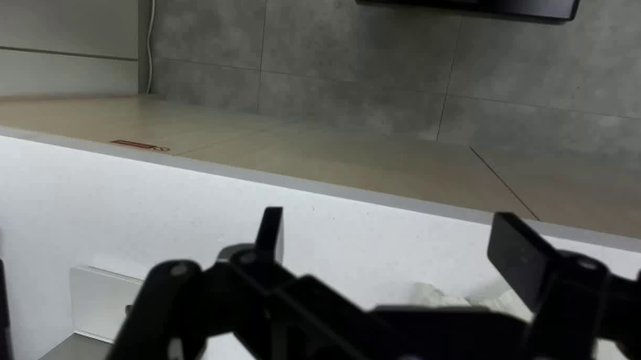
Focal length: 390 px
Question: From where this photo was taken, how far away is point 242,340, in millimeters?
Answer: 113

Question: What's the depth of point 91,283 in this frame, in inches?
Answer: 19.2

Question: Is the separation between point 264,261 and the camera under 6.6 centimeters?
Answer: No.

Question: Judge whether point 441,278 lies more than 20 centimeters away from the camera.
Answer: Yes.

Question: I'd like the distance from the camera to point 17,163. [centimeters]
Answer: 47.8

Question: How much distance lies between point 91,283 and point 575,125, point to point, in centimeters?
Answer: 127.2

